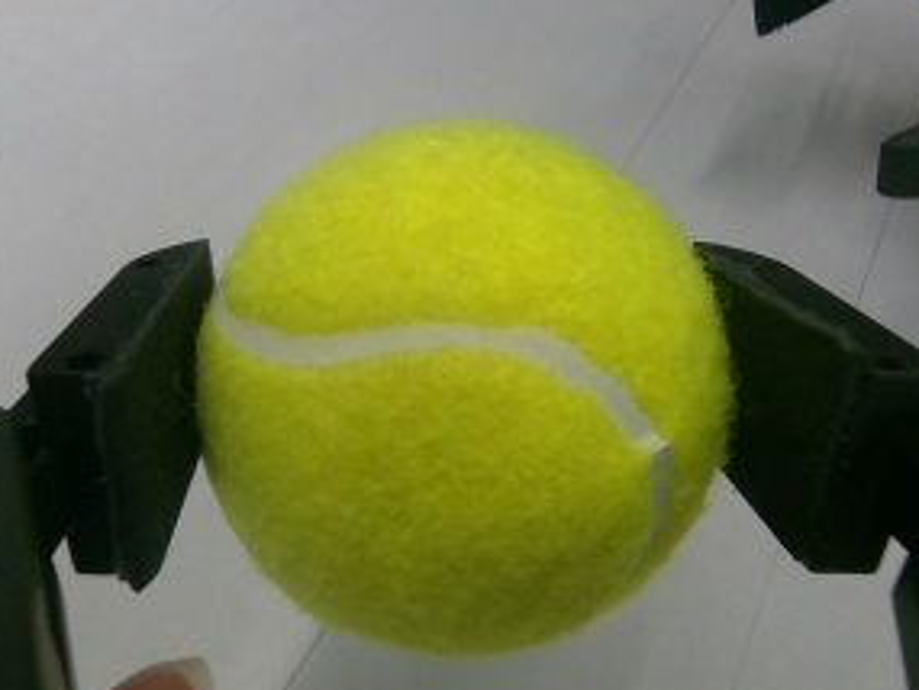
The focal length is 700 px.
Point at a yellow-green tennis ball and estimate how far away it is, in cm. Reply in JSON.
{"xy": [465, 388], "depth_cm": 7.5}
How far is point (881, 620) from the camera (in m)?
0.183
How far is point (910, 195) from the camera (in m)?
0.195
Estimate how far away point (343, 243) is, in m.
0.080
